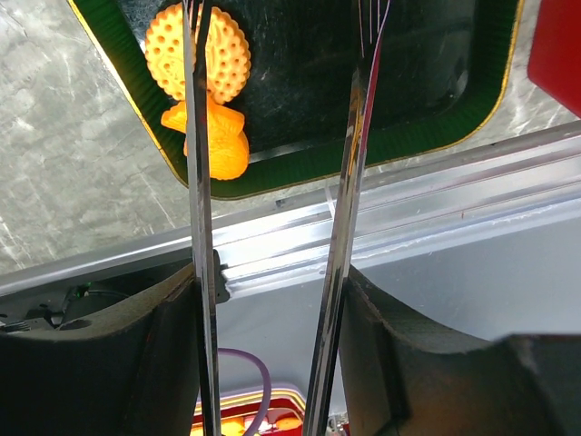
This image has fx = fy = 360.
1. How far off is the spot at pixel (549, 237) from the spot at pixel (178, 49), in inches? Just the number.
12.9
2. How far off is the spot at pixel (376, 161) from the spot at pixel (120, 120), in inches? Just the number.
5.8
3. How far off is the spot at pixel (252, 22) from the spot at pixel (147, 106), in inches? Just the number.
2.6
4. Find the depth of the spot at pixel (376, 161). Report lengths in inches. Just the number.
8.2
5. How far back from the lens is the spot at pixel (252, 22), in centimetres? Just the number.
16.7
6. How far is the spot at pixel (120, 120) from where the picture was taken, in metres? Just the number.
0.200
